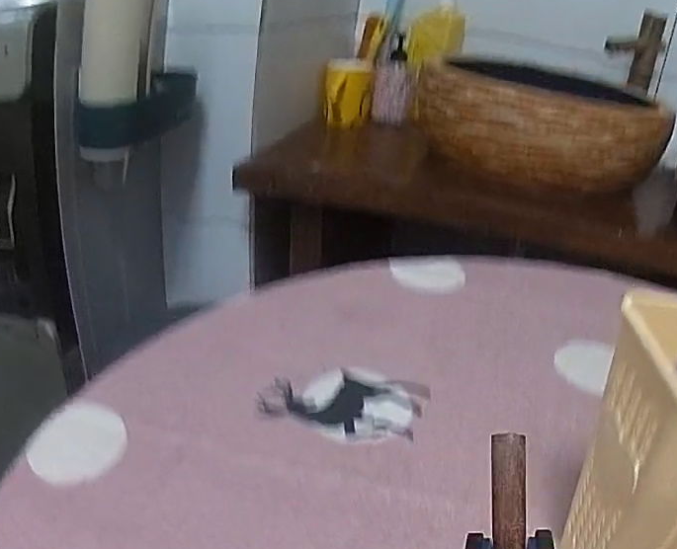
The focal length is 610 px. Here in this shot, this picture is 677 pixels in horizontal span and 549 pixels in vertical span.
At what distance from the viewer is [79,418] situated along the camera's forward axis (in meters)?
0.37

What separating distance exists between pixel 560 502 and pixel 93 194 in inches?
28.24

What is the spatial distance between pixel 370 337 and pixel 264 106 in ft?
1.79

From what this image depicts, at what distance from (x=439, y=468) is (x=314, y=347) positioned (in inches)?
5.71

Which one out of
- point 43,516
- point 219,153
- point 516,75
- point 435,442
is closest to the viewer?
point 43,516

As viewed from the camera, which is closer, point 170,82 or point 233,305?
point 233,305

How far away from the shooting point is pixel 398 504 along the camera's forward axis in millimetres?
314

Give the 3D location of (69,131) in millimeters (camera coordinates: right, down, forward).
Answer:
(-348, -190, 705)

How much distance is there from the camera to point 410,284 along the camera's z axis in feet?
1.76

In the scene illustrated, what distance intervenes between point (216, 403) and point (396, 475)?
13.1cm

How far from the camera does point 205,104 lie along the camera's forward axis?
883 millimetres

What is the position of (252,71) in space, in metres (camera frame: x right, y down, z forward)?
(-0.136, -0.292, 0.840)

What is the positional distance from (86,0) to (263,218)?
1.477ft

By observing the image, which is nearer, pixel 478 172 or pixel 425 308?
pixel 425 308

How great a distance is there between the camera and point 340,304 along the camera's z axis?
1.642 ft

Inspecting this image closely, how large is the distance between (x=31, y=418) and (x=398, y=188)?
0.66 meters

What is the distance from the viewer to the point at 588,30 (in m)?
1.01

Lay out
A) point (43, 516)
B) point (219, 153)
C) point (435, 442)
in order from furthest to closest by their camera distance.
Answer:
point (219, 153) → point (435, 442) → point (43, 516)

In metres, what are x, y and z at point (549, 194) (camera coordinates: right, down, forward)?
(0.274, -0.113, 0.772)

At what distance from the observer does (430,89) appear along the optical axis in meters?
0.81

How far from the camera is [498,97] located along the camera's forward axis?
71.9cm

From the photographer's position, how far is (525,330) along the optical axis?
0.47m
